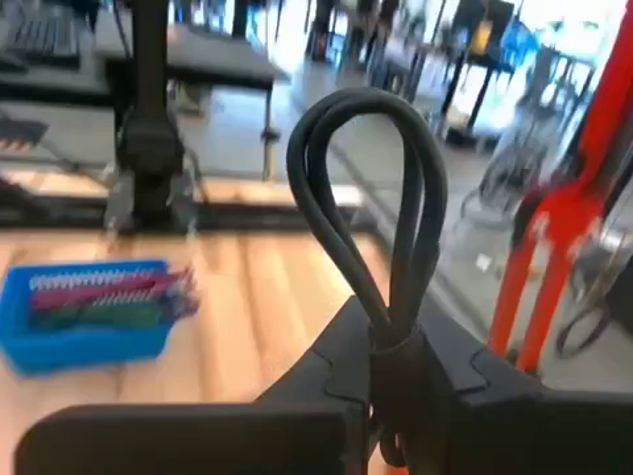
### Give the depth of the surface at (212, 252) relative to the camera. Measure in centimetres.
64.2 centimetres

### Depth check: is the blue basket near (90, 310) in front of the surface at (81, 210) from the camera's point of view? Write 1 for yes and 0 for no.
1

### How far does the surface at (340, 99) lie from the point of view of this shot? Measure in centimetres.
7.3 centimetres

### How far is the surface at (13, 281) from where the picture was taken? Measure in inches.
17.7 inches

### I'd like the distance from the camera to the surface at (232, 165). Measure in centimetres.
305.2 centimetres

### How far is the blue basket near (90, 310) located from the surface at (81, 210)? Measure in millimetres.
256 millimetres

